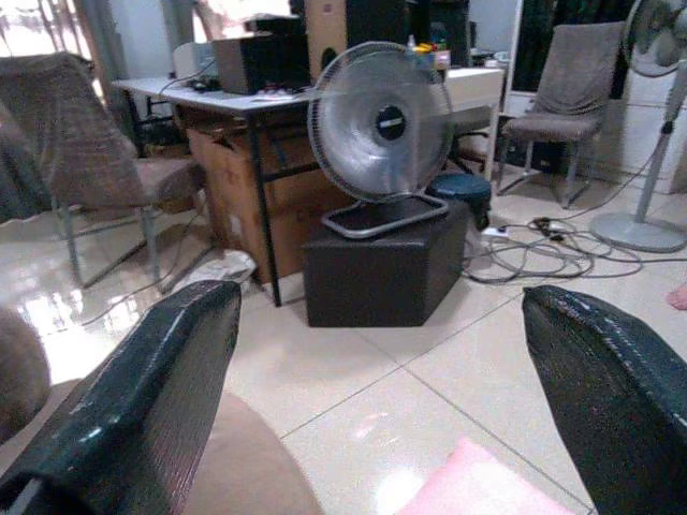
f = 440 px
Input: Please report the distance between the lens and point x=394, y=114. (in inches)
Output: 47.1
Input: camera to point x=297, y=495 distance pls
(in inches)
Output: 21.7
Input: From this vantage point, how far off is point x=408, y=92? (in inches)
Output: 47.8
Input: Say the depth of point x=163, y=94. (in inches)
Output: 62.1
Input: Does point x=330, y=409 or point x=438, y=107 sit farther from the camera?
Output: point x=438, y=107
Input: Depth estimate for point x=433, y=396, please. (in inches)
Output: 42.9
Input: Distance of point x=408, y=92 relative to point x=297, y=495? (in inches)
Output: 40.6
